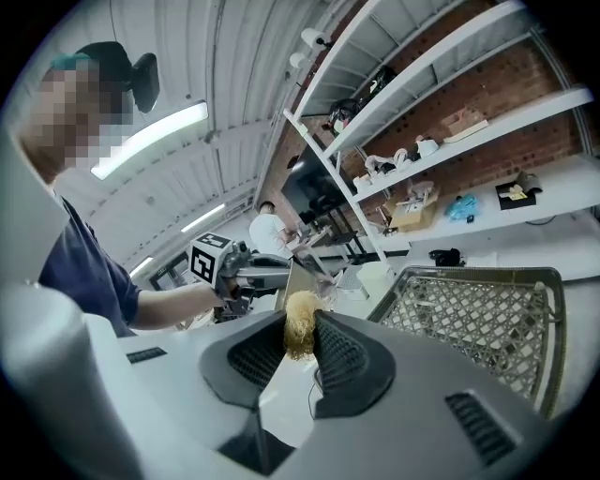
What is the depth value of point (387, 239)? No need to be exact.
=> 0.98 meters.
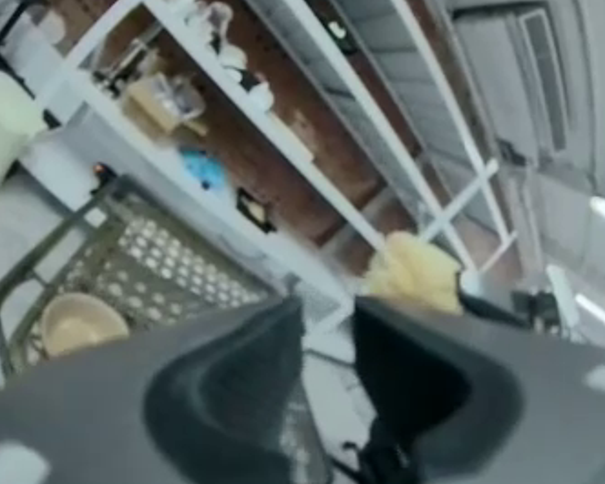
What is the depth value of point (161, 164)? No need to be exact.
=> 0.97 meters.
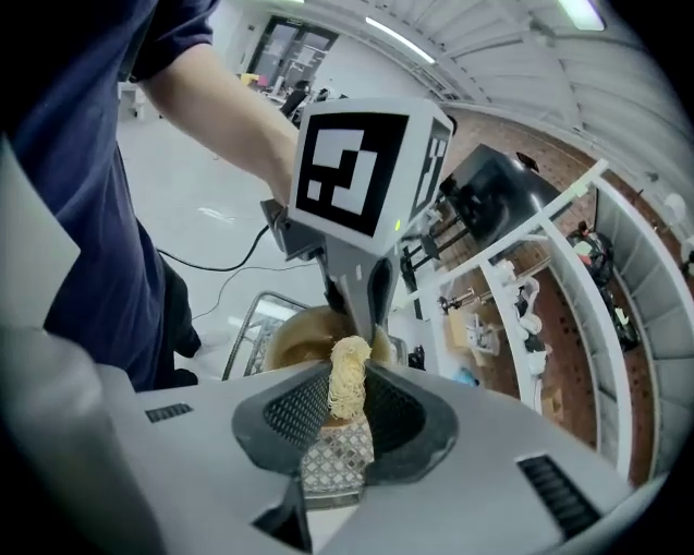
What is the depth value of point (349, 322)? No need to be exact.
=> 0.14 meters.
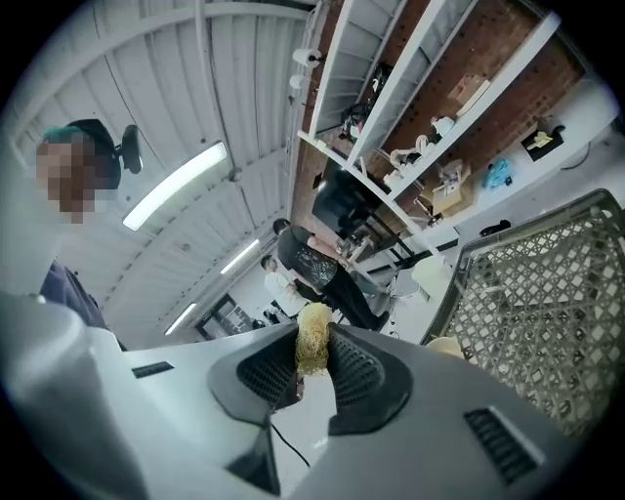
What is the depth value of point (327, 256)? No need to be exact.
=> 1.37 meters.
